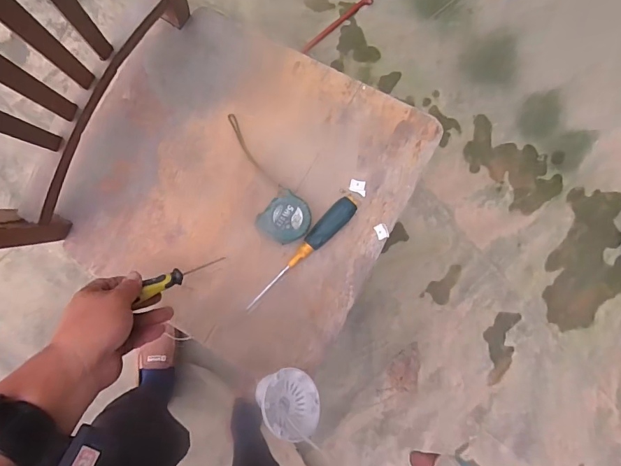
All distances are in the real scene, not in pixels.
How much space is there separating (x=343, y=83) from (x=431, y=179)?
639 millimetres

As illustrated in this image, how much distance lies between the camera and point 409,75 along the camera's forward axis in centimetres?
110.7

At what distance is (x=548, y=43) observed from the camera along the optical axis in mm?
1152

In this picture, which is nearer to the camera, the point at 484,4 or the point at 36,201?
the point at 36,201

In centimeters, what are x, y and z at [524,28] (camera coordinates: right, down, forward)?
(58.2, -56.1, 114.0)

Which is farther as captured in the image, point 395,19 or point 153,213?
point 395,19

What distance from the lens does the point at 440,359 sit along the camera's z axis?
1162mm

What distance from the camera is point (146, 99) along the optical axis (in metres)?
0.544

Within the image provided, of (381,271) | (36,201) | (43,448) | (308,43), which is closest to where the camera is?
(43,448)

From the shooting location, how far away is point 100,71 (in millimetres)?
448

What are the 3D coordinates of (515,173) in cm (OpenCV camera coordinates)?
(57.3, -17.0, 118.9)

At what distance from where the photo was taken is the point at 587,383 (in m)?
1.249

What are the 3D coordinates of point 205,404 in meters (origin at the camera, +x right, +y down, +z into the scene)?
(-0.266, 0.428, 1.048)

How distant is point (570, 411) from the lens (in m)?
1.247

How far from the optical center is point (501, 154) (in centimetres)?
117.5

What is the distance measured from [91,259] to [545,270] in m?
1.180

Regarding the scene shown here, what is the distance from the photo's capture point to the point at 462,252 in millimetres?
1166

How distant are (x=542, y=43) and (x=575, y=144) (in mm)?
300

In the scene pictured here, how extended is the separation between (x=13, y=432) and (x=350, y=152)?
0.492 meters

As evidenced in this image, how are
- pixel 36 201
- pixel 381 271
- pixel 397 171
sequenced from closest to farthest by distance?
1. pixel 36 201
2. pixel 397 171
3. pixel 381 271

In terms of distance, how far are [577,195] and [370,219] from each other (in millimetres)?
917

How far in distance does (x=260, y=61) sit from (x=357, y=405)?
2.997ft

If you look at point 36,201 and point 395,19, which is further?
point 395,19
